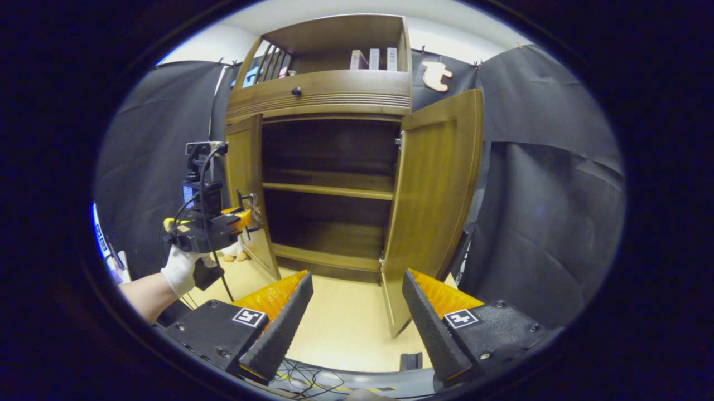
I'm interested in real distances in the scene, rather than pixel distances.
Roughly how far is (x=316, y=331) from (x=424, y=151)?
566 mm

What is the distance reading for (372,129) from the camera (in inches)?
26.88

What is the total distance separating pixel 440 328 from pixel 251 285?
2.223ft

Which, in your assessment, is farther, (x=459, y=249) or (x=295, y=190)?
(x=295, y=190)

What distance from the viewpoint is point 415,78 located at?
727 mm

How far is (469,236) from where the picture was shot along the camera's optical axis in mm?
1010

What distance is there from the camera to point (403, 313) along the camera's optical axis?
0.877 feet

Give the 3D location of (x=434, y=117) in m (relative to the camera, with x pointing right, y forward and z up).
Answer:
(0.111, 0.212, 0.144)

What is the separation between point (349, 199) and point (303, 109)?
1.754 feet

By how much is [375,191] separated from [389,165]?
317mm

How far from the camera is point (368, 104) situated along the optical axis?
358 millimetres

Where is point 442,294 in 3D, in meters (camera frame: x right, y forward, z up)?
(0.057, 0.095, -0.069)

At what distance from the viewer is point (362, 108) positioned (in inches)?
14.31

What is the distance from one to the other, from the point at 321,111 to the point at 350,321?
26.03 inches

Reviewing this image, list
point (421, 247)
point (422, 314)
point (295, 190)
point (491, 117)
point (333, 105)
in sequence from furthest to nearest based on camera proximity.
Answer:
point (491, 117) > point (295, 190) > point (333, 105) > point (421, 247) > point (422, 314)

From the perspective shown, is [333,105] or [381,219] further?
[381,219]

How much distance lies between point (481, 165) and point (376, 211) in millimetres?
744

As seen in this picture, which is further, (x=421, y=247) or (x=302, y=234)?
(x=302, y=234)

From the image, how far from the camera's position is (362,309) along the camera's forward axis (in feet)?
1.530

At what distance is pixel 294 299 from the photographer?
0.316ft

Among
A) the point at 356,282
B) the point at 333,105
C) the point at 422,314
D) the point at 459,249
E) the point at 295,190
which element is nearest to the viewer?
the point at 422,314

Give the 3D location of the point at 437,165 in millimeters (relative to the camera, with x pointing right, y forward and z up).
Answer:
(107, 217, 60)

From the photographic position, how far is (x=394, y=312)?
320 millimetres
